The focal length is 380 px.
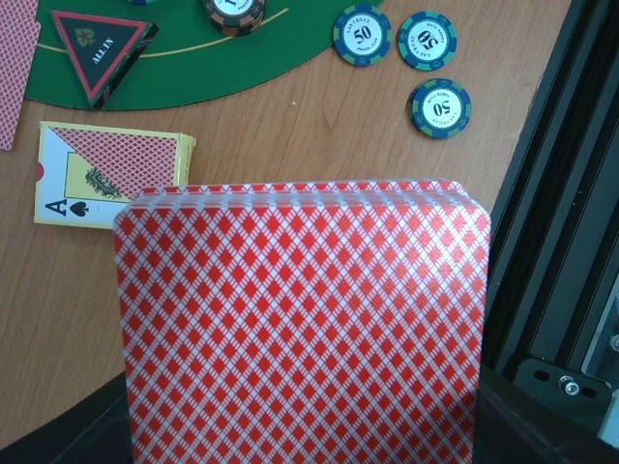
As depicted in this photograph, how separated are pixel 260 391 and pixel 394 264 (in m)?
0.032

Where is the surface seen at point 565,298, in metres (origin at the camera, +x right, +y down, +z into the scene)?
(0.184, 0.046, 0.266)

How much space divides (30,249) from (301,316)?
0.884 ft

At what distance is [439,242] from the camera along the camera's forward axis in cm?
6.4

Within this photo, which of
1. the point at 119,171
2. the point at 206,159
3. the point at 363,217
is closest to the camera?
the point at 363,217

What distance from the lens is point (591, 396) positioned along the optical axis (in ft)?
0.838

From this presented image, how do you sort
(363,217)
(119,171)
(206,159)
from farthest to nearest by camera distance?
(206,159)
(119,171)
(363,217)

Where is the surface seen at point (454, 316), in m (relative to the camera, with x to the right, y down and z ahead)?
(0.026, 0.015, 0.066)

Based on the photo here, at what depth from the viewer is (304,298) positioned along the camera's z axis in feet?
0.210

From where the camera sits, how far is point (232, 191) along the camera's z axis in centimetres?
7.0

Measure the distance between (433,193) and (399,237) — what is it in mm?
13

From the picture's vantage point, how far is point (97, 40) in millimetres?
241

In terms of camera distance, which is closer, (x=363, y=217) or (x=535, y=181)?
(x=363, y=217)

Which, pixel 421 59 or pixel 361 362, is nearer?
pixel 361 362

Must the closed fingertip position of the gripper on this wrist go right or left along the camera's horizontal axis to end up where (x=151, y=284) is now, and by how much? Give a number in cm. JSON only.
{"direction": "left", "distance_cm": 2.6}

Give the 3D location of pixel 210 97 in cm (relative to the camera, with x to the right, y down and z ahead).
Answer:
(-6.4, -9.2, 25.4)

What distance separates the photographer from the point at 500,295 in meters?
0.274

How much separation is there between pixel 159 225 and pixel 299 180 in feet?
0.659

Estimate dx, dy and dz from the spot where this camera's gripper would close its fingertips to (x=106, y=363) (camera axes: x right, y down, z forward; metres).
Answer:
(-0.139, 0.056, 0.165)

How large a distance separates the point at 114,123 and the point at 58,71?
0.164 feet

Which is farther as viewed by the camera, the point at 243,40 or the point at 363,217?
the point at 243,40

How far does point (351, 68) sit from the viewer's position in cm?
25.6

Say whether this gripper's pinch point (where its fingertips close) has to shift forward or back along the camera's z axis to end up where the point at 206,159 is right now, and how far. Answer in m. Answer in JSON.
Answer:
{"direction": "forward", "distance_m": 0.161}

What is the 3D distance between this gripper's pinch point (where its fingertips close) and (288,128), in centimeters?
19.4

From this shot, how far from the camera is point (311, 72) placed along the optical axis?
256 mm

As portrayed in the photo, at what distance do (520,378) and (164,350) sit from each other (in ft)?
0.889

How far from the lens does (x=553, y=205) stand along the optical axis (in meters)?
0.265
